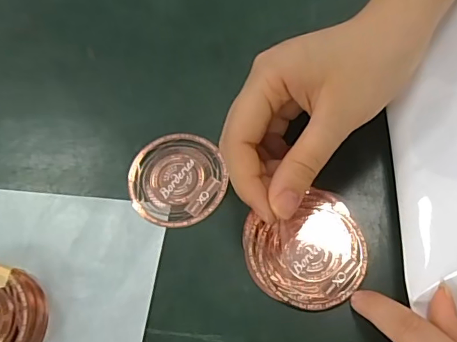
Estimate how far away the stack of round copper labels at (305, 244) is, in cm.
26.8
